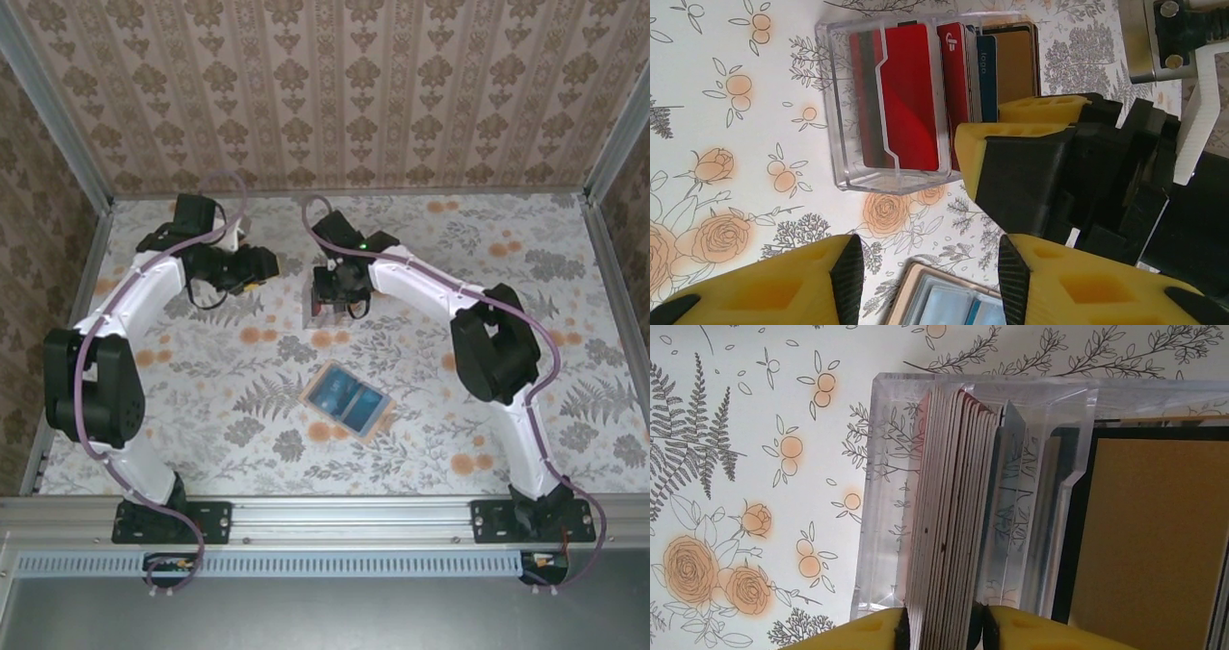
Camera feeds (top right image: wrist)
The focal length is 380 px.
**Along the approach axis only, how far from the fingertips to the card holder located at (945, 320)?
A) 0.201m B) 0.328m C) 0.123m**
C

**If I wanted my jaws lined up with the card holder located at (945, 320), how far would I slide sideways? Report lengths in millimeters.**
14mm to the right.

